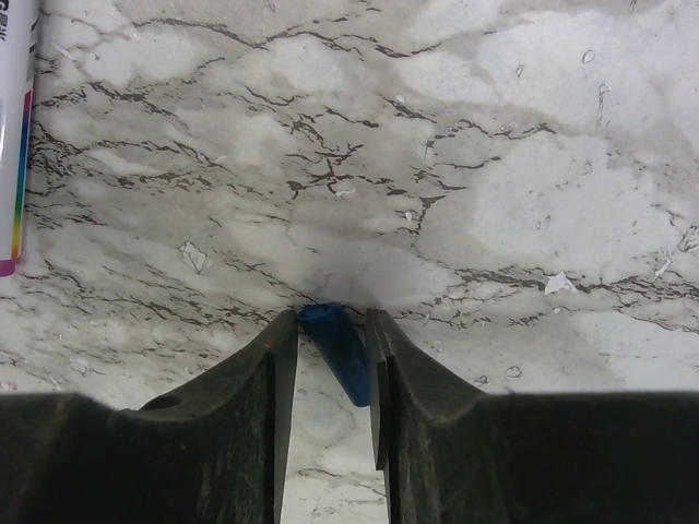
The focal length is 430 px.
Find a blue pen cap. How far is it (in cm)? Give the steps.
Pixel: (326, 322)
Edges: (326, 362), (359, 340)
Apparent size = √((359 - 326)² + (362 - 340)²) = 40 px
Actual size ≈ 1.4 cm
Distance from the camera = focal length · actual size / apparent size = 430 · 1.4 / 40 = 15.1 cm
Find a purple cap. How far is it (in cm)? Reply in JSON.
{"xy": [8, 266], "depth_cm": 14.1}
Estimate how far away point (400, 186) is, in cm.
13.3
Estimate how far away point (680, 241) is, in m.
0.137
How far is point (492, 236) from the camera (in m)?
0.138
